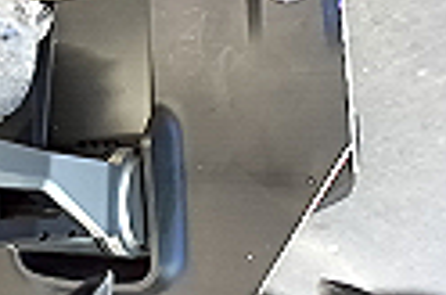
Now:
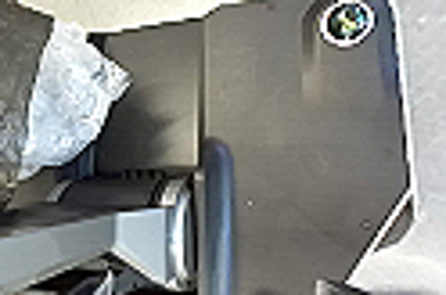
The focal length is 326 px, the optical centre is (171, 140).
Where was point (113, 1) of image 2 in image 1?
out of view
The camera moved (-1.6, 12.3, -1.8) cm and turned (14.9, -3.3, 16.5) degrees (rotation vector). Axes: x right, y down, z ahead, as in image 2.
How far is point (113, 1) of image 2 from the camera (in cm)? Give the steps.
Same point in image 1: out of view, so can't triangulate
Depth by eye ≈ 81.9 cm
